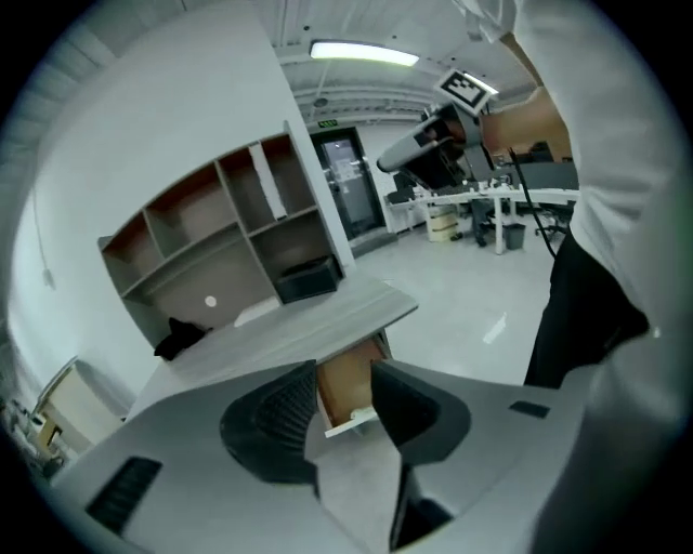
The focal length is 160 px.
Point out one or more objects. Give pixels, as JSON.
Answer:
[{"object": "open drawer", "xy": [347, 392]}]

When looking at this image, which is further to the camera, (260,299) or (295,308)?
(260,299)

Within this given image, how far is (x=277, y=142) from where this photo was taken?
0.436 m

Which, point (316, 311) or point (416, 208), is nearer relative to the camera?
point (316, 311)

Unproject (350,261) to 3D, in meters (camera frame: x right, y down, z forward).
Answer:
(0.019, -0.085, 0.751)

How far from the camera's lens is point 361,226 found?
3.401 metres

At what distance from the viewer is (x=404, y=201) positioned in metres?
2.852

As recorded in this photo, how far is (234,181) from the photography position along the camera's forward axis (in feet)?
1.592

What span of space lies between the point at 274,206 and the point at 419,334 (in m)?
1.203

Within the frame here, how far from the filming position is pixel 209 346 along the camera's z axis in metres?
0.475

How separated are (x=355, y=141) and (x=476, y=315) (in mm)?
3745

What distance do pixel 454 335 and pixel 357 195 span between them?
312.9 cm

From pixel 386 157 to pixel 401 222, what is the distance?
3.768m

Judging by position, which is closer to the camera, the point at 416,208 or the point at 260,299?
the point at 260,299

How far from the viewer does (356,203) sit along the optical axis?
10.608 feet

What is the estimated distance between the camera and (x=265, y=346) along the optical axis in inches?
15.06

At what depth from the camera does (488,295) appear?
1.125 metres

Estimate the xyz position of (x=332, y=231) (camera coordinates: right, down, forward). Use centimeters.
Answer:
(-5.6, -20.9, 68.2)
